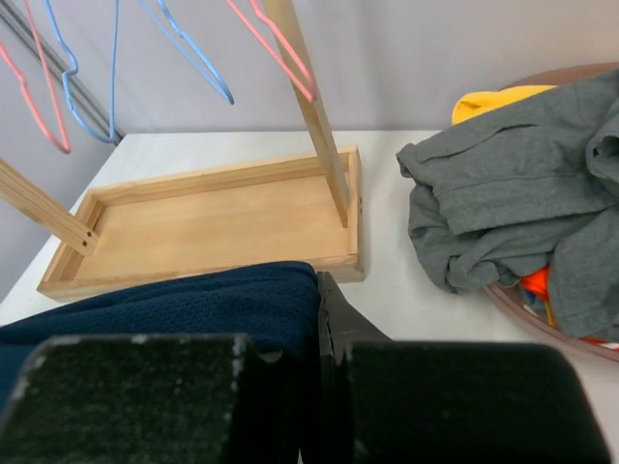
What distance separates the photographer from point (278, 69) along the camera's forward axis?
2.221 ft

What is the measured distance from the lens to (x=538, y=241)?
38.8cm

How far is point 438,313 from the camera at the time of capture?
1.675ft

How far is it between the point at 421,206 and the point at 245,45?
428mm

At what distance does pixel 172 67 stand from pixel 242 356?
81.7cm

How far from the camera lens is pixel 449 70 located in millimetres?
596

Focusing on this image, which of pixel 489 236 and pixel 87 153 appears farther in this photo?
pixel 87 153

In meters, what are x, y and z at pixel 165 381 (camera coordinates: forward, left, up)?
(0.035, 0.013, -0.013)

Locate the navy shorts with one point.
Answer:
(185,309)

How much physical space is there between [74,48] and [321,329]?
90.9 cm

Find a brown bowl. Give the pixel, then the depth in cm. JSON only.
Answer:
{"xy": [527, 309], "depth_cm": 42.7}

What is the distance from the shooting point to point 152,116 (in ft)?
2.835

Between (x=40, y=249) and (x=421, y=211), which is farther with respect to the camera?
(x=40, y=249)

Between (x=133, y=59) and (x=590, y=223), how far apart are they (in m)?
0.790

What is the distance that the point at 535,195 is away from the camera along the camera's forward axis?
389 millimetres

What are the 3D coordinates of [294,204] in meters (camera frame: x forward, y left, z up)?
(0.660, 0.026, 0.065)

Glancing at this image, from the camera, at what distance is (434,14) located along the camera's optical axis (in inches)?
20.98

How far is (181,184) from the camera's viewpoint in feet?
2.371

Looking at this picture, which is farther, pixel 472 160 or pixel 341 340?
pixel 472 160
